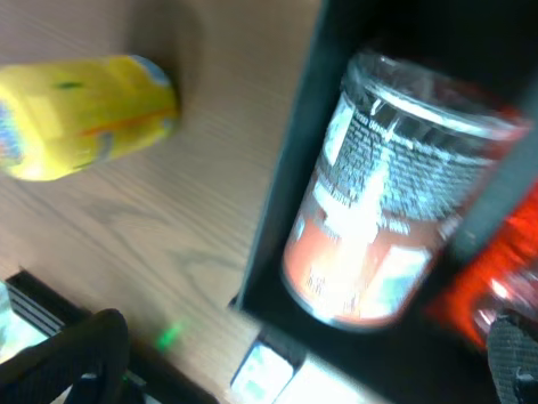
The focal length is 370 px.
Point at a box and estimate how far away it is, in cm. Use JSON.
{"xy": [508, 45], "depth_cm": 15.0}
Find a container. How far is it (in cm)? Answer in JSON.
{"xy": [63, 114], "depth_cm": 17.2}
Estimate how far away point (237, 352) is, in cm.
32.8
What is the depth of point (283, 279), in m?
0.175
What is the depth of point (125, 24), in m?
0.233
